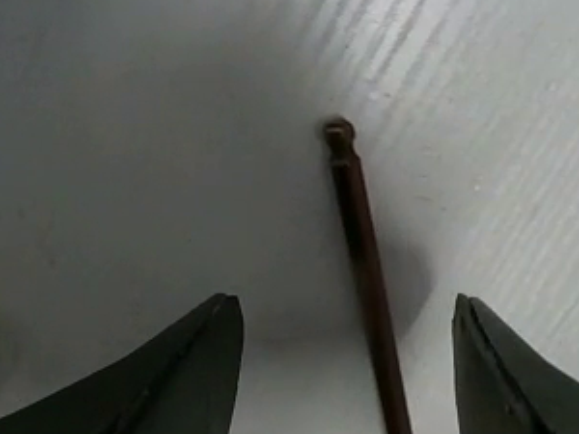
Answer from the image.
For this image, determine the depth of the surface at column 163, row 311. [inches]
Depth: 6.0 in.
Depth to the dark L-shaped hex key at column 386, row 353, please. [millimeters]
Roughly 161 mm.
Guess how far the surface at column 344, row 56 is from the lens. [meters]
It's 0.139 m away.
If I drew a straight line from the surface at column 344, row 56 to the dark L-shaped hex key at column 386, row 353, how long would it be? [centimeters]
Somewhere around 6.3 cm.
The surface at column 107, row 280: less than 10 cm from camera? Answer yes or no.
No.
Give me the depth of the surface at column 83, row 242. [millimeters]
Its depth is about 146 mm.
